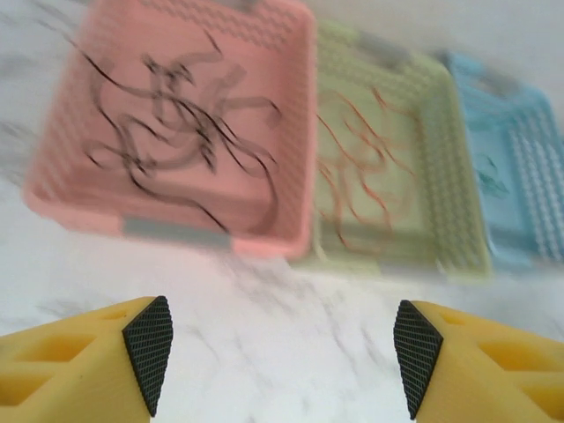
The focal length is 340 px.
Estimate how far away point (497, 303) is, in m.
0.462
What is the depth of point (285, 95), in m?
0.414
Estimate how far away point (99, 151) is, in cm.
32.9
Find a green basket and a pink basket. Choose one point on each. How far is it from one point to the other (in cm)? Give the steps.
Green basket: at (439, 231), depth ~ 42.8 cm
Pink basket: at (265, 41), depth ~ 42.0 cm
Gap in the image plane ~ 31.8 cm
Depth gap = 42.8 - 42.0 = 0.8 cm
Straight-line distance = sqrt(gap in the image plane**2 + depth gap**2) = sqrt(31.8**2 + 0.8**2) = 31.8 cm
